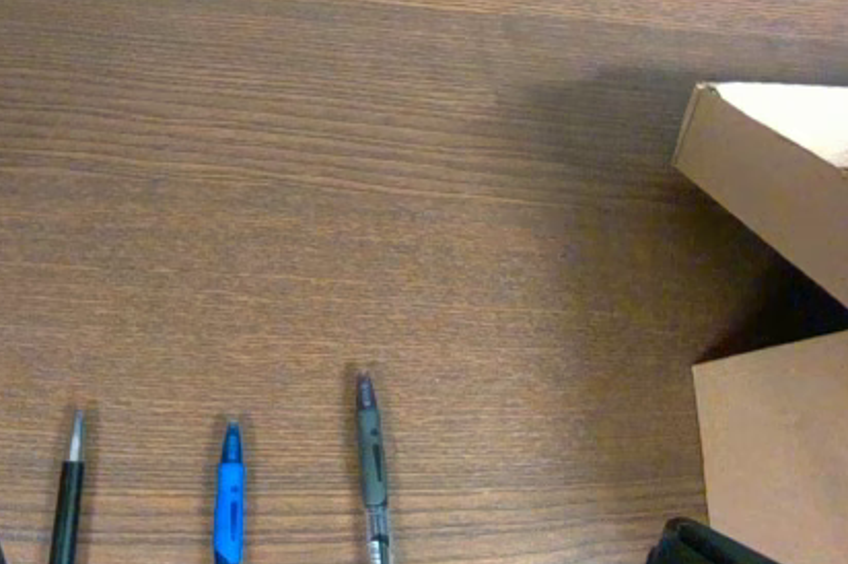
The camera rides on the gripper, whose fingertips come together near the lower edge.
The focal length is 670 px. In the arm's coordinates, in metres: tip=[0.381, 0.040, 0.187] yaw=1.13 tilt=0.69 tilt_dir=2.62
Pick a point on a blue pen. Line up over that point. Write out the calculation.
Blue pen: at (231, 495)
Where the gripper would land: (301, 502)
Gap right in the picture ≈ -0.028 m
Gap up in the picture ≈ 0.003 m
Picture right, in the arm's axes = (cos(yaw), sin(yaw)) = (cos(1.13), sin(1.13)) = (0.427, 0.904)
Picture up, in the arm's axes = (-sin(yaw), cos(yaw)) = (-0.904, 0.427)
Move = gap right * picture right + gap up * picture up = -0.028 * (0.427, 0.904) + 0.003 * (-0.904, 0.427) = (-0.015, -0.024) m
Target = tip + move = (0.381, 0.040) + (-0.015, -0.024) = (0.366, 0.016) m
Distance to move = sqrt((-0.015)^2 + (-0.024)^2) = 0.028 m
Lined up already (within 0.02 m)? 0.028 >= 0.02, so no
